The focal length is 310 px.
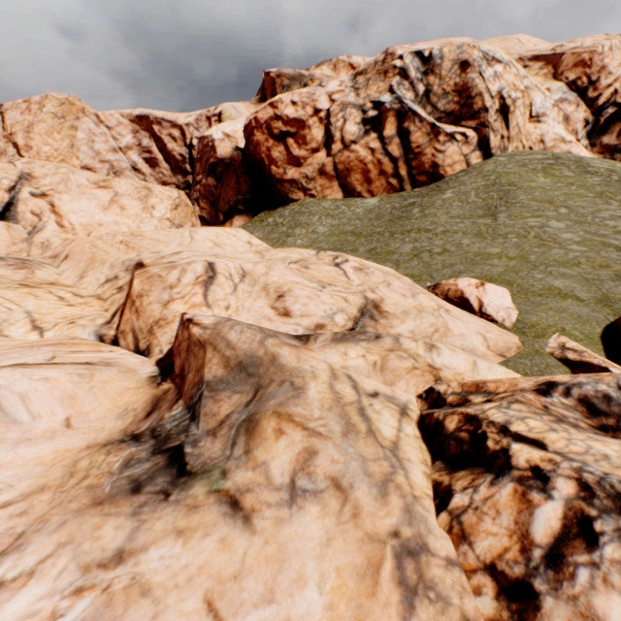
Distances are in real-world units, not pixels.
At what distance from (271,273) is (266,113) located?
29.7 metres

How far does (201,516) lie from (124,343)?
786cm

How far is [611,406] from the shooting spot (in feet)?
16.0

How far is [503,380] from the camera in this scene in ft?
22.0

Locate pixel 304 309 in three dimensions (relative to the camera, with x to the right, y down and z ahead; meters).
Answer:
(-0.21, -0.05, 10.33)

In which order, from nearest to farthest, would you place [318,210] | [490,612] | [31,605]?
[490,612] → [31,605] → [318,210]

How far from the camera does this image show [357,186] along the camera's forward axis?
3328cm

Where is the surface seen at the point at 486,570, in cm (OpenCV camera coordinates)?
(182, 268, 320)

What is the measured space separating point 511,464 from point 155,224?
89.6 ft

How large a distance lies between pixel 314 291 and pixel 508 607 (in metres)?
8.77

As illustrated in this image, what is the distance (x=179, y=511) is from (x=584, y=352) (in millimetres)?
11235

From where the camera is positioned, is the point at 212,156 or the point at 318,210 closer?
the point at 318,210

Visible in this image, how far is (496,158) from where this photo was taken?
3150 centimetres

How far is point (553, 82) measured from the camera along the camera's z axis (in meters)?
41.5

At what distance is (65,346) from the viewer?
9359 mm

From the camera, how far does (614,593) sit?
8.47ft

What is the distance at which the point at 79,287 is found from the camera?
14461 mm

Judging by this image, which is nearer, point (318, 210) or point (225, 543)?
point (225, 543)

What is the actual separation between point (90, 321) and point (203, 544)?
10.5m

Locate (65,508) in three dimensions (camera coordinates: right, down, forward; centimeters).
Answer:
(-358, 290, 454)

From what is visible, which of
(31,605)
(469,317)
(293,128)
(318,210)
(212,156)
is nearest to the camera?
(31,605)

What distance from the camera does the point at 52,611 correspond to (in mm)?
3197

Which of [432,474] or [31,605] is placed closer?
[31,605]
